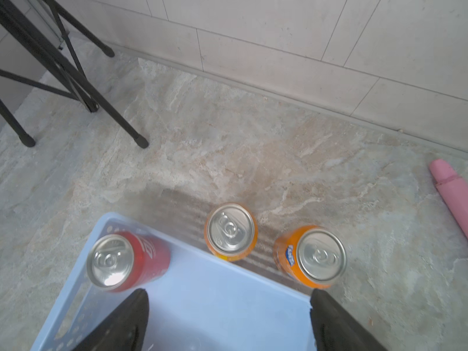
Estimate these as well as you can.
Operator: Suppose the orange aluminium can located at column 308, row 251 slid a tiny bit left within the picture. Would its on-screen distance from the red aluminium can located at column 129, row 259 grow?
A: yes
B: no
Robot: B
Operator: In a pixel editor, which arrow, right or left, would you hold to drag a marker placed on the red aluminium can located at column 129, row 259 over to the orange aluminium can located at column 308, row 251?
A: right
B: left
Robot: A
